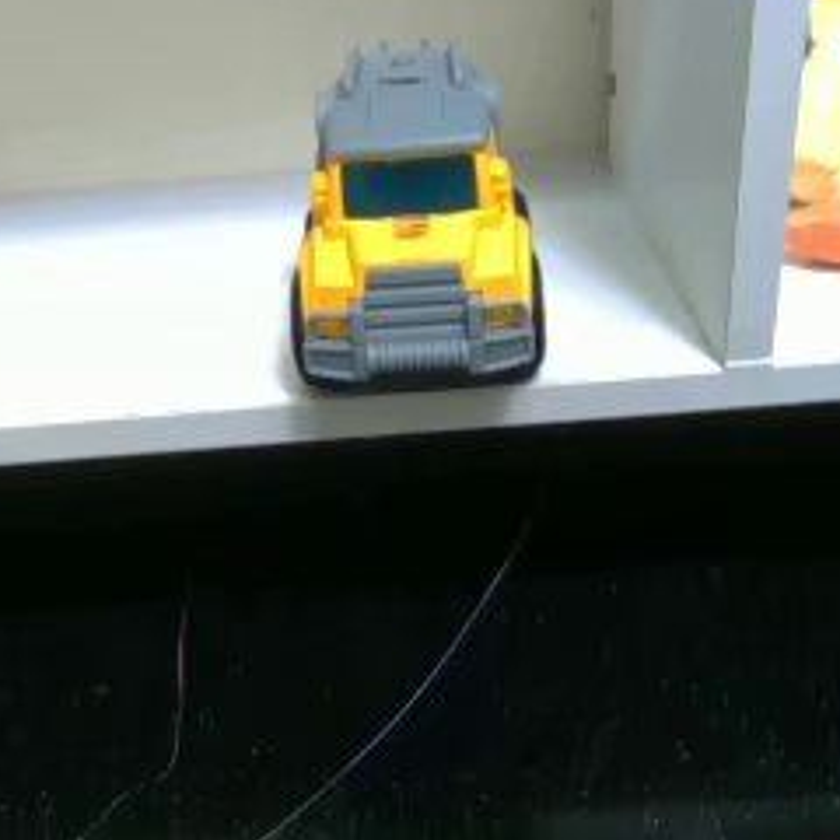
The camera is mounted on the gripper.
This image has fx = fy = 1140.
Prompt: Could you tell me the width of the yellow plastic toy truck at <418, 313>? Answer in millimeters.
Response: 57 mm

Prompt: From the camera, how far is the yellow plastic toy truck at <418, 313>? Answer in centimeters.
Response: 28.1 cm

